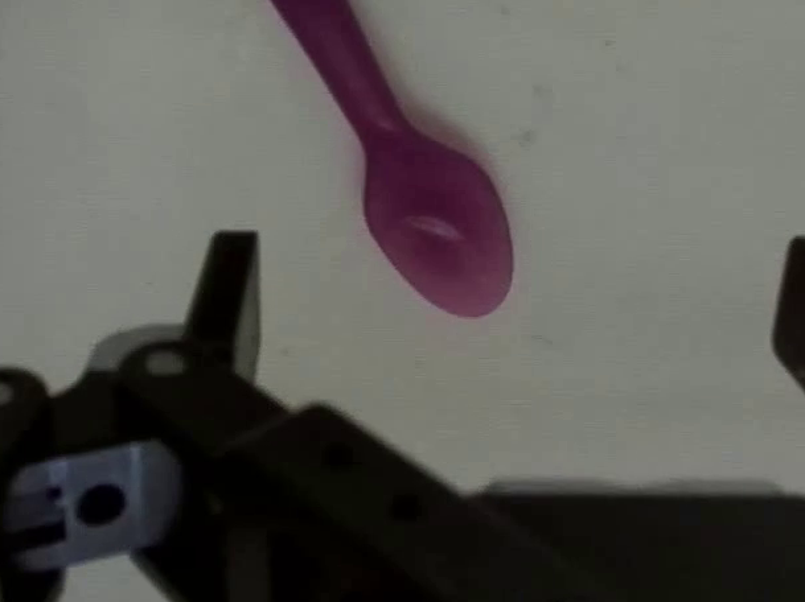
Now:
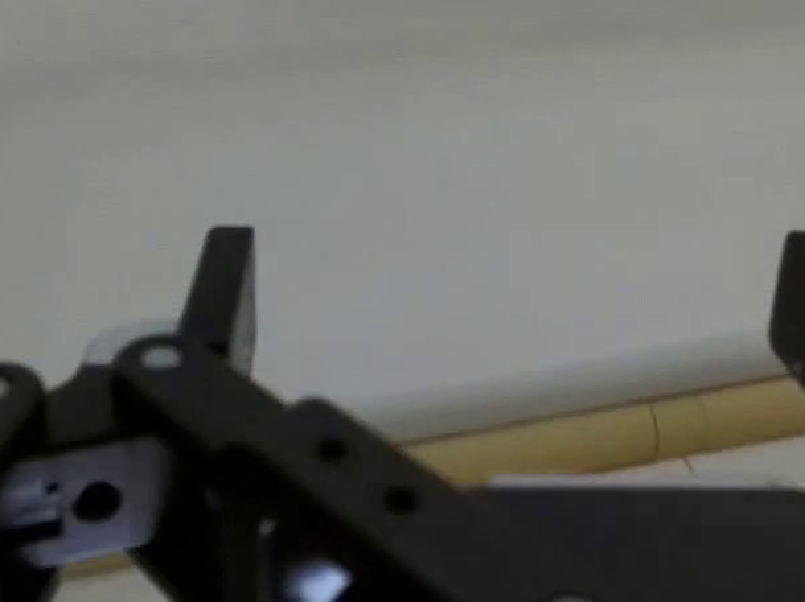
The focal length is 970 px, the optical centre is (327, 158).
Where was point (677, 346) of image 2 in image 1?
out of view
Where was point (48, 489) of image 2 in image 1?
on the gripper
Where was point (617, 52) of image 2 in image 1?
out of view
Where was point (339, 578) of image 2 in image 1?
on the gripper
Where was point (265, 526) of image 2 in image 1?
on the gripper
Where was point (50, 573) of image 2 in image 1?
on the gripper
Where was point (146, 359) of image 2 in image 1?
on the gripper
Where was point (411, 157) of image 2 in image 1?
out of view
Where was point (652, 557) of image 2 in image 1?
on the gripper
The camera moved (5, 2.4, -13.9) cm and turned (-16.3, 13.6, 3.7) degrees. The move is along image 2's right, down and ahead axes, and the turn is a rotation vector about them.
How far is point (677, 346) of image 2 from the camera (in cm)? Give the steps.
In image 1: out of view, so can't triangulate
Estimated depth ≈ 45.6 cm
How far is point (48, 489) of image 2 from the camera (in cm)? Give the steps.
In image 1: it moves with the camera, so can't triangulate
Estimated depth ≈ 11.0 cm
